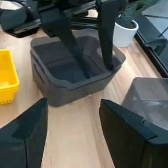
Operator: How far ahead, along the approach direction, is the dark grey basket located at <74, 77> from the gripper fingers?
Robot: ~13.4 in
